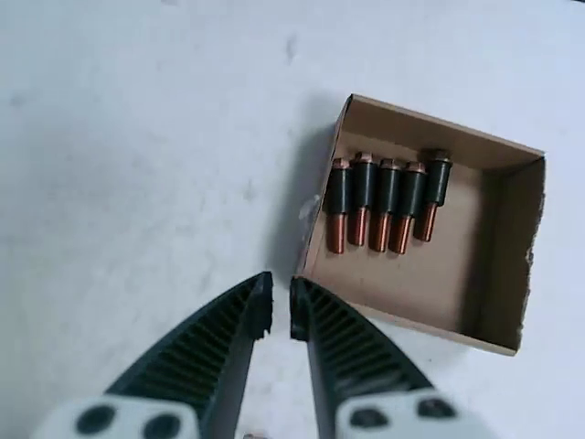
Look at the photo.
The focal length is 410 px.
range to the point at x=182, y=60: 12.9 inches
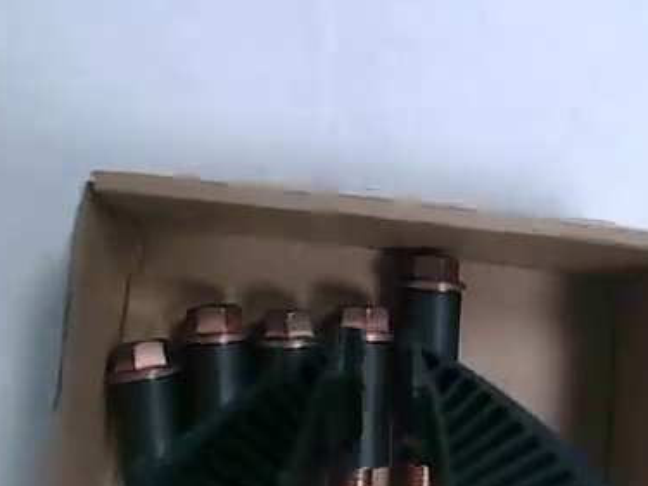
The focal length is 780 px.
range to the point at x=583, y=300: 9.1 inches
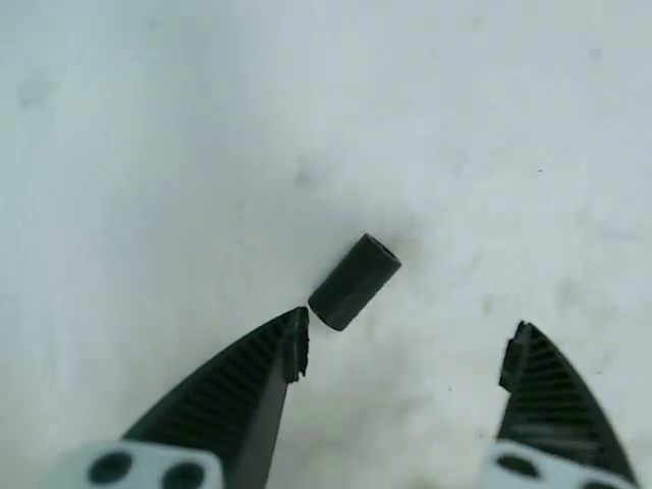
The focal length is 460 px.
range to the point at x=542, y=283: 6.5 inches
